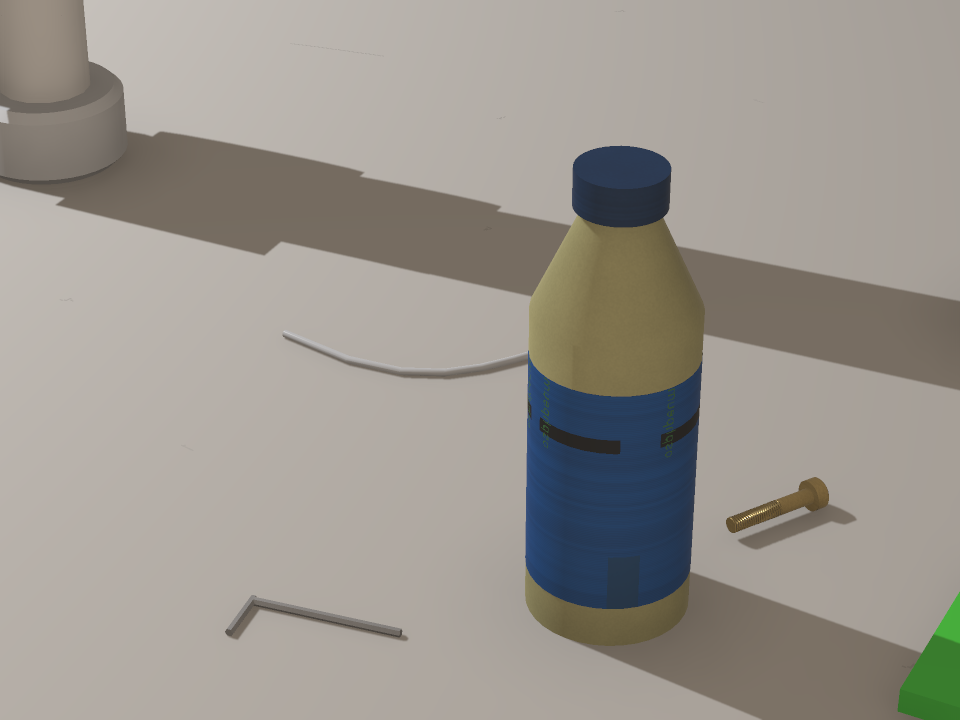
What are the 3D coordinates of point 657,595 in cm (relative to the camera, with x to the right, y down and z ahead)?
(5.8, 7.7, 78.9)

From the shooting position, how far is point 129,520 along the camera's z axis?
856 mm

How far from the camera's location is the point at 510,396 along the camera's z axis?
929 mm

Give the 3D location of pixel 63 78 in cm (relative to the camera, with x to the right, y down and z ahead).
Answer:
(-18.5, -12.5, 107.4)

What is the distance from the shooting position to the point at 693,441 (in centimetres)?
77.3

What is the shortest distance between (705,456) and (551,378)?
0.155 metres

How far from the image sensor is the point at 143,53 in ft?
3.975

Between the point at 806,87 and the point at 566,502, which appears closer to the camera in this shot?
the point at 566,502

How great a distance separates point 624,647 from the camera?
79.3 centimetres

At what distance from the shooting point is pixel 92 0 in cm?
127.1

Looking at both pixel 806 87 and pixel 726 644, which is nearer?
pixel 726 644

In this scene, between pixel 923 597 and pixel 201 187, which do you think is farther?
pixel 201 187

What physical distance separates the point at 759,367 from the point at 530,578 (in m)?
0.186

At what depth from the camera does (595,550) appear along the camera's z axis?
2.543ft

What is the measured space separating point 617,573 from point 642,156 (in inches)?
5.38

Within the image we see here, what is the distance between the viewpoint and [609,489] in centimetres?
76.3

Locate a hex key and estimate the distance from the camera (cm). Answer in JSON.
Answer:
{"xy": [309, 614], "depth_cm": 80.5}

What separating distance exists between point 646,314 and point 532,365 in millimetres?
45
